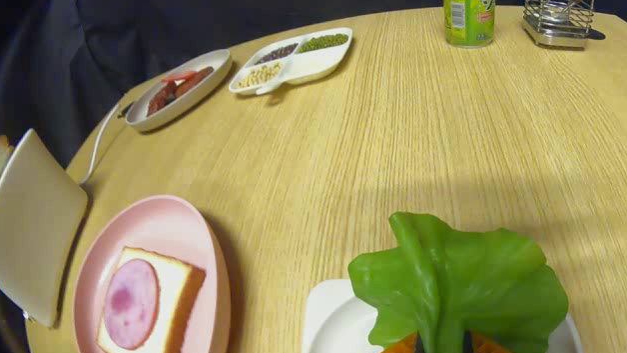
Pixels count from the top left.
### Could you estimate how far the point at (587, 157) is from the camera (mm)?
177 mm

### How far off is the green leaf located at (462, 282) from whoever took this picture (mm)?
129 mm

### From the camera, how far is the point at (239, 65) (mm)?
523 mm

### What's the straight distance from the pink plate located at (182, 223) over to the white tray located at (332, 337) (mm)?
160 mm

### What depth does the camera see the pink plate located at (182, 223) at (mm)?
255 mm

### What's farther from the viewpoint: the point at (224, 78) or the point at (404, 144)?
The point at (224, 78)

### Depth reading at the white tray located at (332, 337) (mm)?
165 mm

